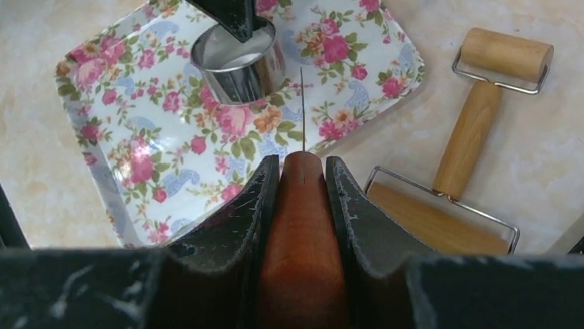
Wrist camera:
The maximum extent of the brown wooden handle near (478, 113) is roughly 9.0 centimetres.
